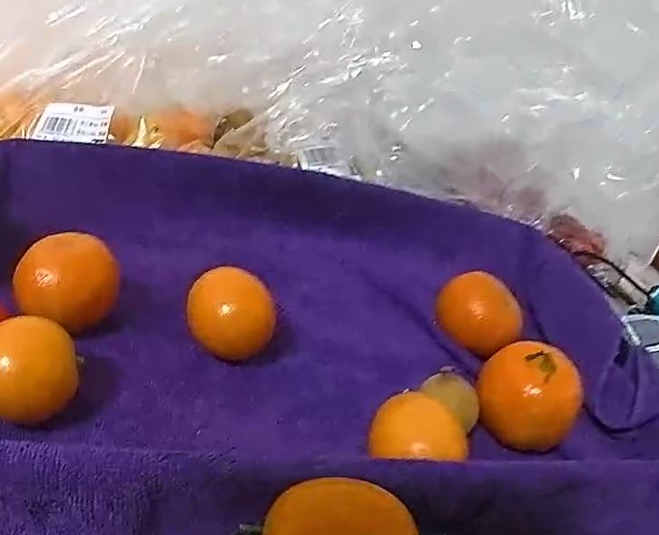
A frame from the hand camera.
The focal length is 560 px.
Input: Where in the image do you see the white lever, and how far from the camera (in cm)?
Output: I can't tell, because I don't see any white lever.
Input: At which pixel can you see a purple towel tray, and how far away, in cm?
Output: x=131, y=506, 11.7 cm
